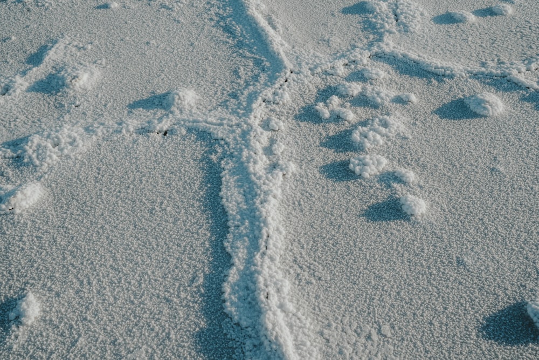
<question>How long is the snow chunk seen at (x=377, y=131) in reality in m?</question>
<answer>0.12 metres</answer>
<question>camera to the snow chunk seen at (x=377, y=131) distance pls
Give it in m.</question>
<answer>1.13 metres</answer>
